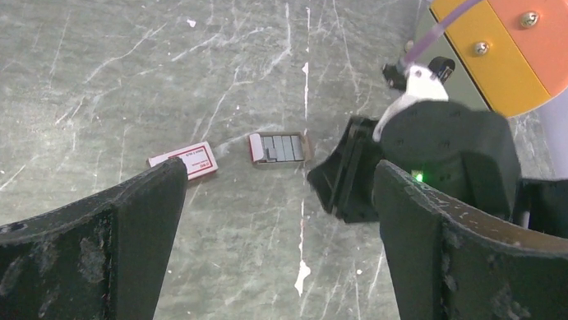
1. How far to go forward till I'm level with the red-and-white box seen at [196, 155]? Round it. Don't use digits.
fifteen centimetres
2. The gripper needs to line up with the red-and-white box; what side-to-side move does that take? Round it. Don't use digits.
left eleven centimetres
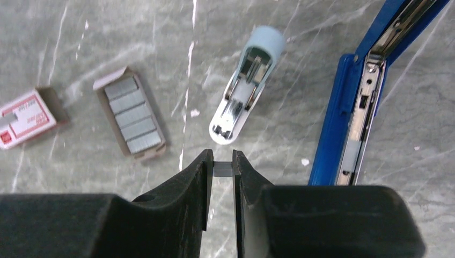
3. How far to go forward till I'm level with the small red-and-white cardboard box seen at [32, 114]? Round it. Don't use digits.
seven centimetres
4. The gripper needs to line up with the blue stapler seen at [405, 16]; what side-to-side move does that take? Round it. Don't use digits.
right eleven centimetres
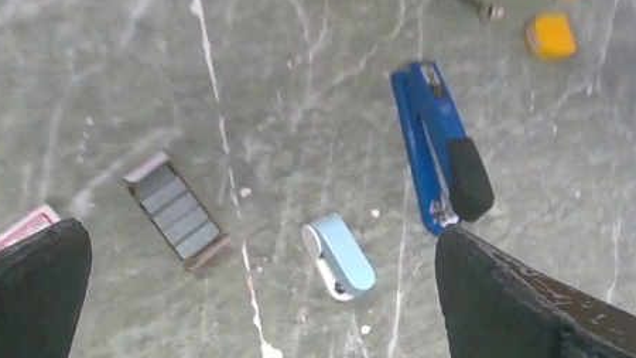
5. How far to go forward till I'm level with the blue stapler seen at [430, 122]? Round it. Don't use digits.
twenty-seven centimetres
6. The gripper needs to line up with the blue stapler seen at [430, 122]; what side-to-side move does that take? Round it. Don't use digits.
right thirteen centimetres
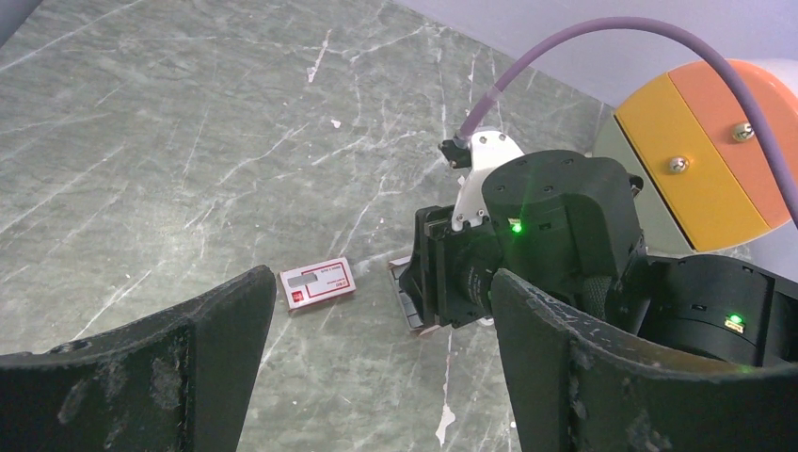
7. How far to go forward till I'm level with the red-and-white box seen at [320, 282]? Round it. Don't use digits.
thirteen centimetres
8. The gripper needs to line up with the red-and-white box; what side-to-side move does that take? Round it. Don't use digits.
left seven centimetres
